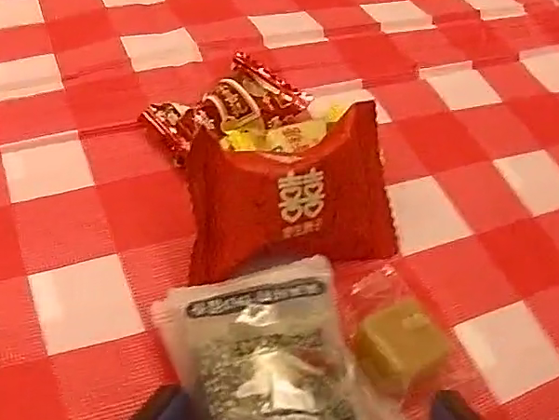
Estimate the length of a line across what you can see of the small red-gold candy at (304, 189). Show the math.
True size ~ 5.8 cm
Edges: (192, 205), (383, 178)
Size in the image = sqrt((383 - 192)**2 + (205 - 178)**2) = 193 px
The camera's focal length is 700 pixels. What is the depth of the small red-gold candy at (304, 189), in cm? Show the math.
Depth = focal length * true size / size in the image = 700 * 5.8 / 193 = 21.0 cm
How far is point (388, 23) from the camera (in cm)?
30.3
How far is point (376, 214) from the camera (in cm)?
20.9
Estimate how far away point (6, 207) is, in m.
0.205
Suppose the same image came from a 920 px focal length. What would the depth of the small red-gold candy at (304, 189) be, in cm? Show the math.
Depth = focal length * true size / size in the image = 920 * 5.8 / 193 = 27.6 cm
